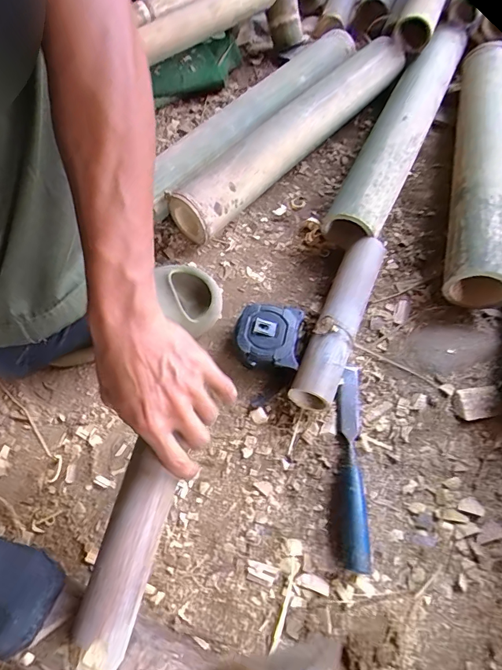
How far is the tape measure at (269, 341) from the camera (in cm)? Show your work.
Endpoints: (233, 337), (299, 337)
Actual span ≈ 8.2 cm
Span in the image = 299 − 233 = 66 px
Focal length ≈ 410 px
Depth = focal length × actual span ÷ span in the image = 410 × 8.2 ÷ 66 = 50.9 cm
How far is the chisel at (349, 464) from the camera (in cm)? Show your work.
Endpoints: (344, 369), (357, 574)
Actual span ≈ 22.5 cm
Span in the image = √((357 − 344)² + (574 − 369)²) = 205 px
Depth = focal length × actual span ÷ span in the image = 410 × 22.5 ÷ 205 = 45.0 cm
